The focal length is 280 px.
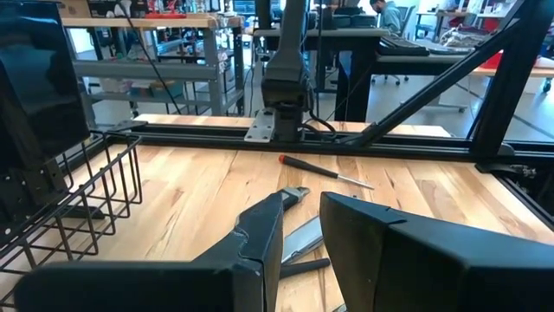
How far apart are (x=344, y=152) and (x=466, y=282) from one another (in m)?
0.507

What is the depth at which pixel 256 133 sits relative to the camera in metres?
0.571

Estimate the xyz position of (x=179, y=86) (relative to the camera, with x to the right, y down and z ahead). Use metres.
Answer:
(-0.849, -0.616, 2.381)

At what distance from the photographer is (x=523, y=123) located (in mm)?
2837

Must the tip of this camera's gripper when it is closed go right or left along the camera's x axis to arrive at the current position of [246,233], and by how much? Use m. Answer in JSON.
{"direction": "left", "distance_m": 0.018}

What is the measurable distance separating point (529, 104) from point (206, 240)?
14.152 feet

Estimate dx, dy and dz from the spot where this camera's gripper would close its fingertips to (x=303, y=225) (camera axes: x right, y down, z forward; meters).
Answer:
(0.019, 0.062, 0.231)

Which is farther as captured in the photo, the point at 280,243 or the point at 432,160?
the point at 432,160

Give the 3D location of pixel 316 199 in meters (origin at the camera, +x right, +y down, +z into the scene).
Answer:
(0.055, 0.061, 0.417)

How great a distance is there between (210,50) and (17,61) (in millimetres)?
1811

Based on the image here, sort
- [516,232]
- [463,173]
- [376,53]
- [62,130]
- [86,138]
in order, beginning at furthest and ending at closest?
[376,53]
[463,173]
[516,232]
[86,138]
[62,130]

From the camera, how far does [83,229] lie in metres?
0.353

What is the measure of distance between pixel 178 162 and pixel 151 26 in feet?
5.500

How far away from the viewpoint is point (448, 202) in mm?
411

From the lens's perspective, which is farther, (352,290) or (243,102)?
(243,102)

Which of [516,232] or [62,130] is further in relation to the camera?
[516,232]

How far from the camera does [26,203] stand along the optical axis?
1.068 ft

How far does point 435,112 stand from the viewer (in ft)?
10.319

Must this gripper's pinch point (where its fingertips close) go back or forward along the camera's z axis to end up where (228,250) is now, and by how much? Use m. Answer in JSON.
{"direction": "back", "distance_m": 0.047}

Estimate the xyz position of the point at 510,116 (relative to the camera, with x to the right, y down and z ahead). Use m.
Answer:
(0.385, -0.070, 0.463)

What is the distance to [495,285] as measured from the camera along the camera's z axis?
3.5cm

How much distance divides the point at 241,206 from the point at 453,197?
0.319 m

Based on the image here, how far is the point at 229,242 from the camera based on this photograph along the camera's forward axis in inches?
2.65

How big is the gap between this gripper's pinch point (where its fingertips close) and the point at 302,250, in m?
0.223

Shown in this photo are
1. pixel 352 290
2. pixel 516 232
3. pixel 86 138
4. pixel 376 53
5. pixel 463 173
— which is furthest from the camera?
pixel 376 53

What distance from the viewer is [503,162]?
0.498 metres

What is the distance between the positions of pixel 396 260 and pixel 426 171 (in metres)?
0.489
